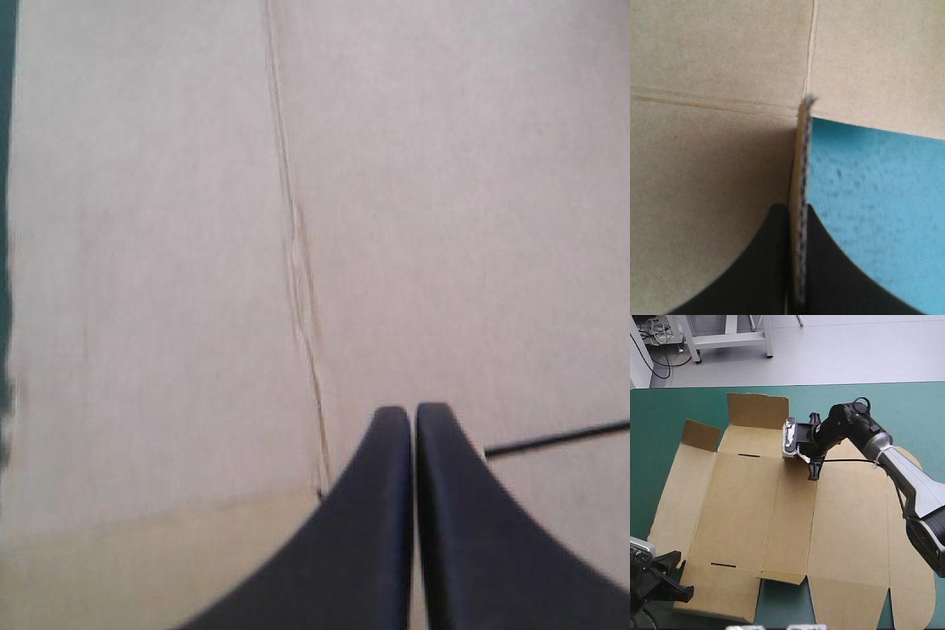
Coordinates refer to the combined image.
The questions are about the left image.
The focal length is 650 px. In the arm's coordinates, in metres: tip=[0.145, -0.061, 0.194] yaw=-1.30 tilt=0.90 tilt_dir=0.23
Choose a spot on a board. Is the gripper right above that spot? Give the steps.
Board: at (516, 198)
Where the gripper would land: (397, 558)
Offset right in the image ≈ 0.061 m
Offset up in the image ≈ 0.160 m
Image right, in the arm's axes = (cos(yaw), sin(yaw)) = (cos(-1.30), sin(-1.30)) = (0.267, -0.964)
Image up, in the arm's axes = (-sin(yaw), cos(yaw)) = (0.964, 0.267)
Move = offset right × image right + offset up × image up = 0.061 × (0.267, -0.964) + 0.160 × (0.964, 0.267) = (0.171, -0.016) m
Goal = tip + move = (0.145, -0.061) + (0.171, -0.016) = (0.316, -0.077) m
Length of the move = √(0.171² + (-0.016)²) = 0.172 m
Lined up (within 0.02 m)? 0.172 ≥ 0.02, so no
